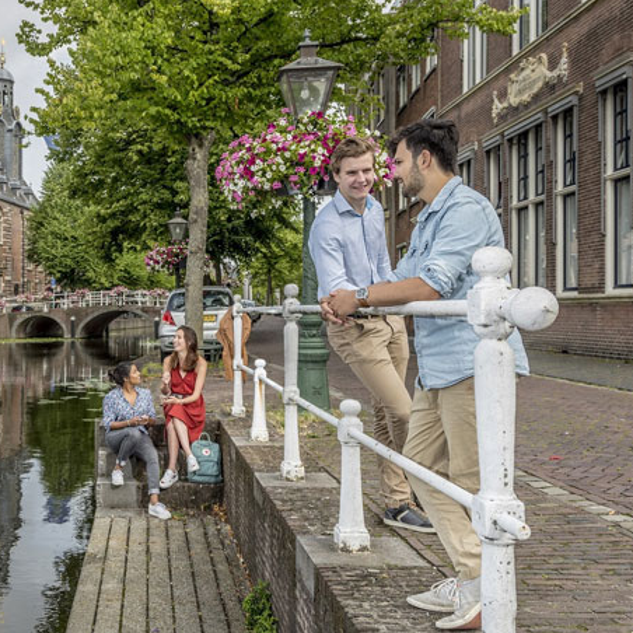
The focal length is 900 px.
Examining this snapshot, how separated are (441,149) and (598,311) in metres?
12.1

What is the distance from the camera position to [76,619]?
17.9ft

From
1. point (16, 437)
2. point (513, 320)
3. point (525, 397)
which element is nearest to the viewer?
point (513, 320)

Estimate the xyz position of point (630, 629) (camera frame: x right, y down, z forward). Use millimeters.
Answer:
(1020, 1015, 2926)

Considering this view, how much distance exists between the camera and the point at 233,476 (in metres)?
7.19

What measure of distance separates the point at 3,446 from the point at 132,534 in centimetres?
487

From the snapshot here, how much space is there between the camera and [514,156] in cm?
1815

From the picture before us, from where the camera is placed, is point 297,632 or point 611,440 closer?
point 297,632

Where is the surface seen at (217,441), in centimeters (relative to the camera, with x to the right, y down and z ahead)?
(-92, 116, 833)

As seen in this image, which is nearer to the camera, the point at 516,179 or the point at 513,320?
the point at 513,320

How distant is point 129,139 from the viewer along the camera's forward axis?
24691mm

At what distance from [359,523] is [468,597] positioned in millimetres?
965

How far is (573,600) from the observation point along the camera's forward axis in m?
3.24

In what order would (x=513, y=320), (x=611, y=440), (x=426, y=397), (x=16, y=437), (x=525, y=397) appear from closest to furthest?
(x=513, y=320)
(x=426, y=397)
(x=611, y=440)
(x=525, y=397)
(x=16, y=437)

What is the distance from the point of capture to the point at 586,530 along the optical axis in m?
4.30

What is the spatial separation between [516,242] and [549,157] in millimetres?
2154

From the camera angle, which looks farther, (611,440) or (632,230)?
(632,230)

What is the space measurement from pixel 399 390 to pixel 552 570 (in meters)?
1.13

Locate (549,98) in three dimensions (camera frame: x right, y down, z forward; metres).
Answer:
(4.20, -3.93, 16.12)

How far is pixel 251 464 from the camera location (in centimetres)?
590

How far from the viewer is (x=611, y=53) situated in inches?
554

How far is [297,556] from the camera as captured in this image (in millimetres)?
3892

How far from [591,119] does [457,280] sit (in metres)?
12.7
